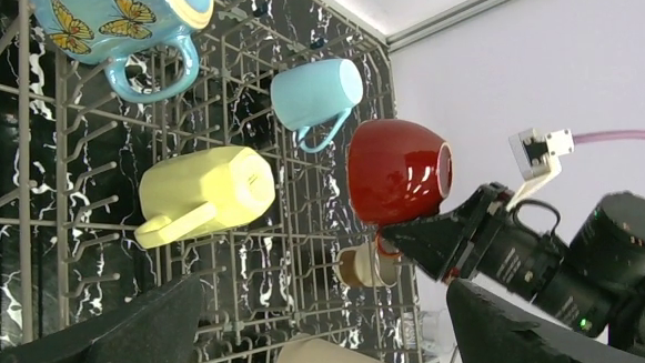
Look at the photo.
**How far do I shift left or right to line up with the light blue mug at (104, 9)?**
0.166 m to the left

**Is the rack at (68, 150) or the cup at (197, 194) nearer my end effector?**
The cup

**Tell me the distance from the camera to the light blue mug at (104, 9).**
Approximately 0.316 m

